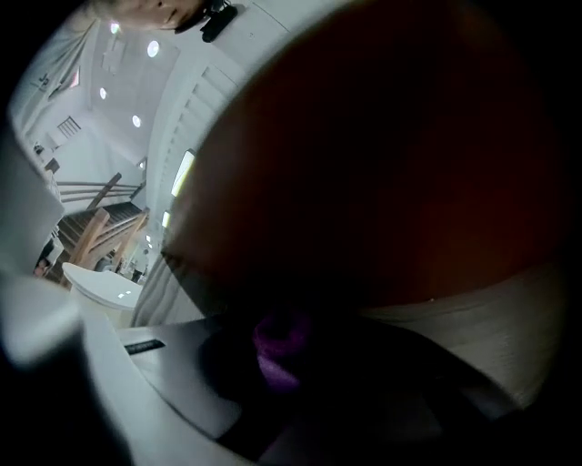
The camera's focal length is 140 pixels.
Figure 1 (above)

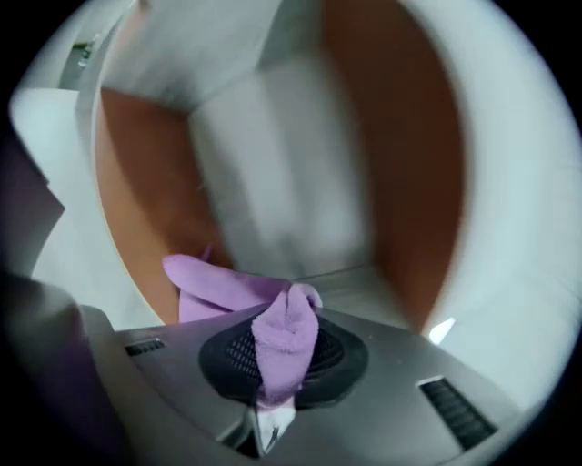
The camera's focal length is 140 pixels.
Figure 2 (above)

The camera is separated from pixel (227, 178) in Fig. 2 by 0.2 meters.
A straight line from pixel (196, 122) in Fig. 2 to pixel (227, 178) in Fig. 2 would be 0.1 meters long.
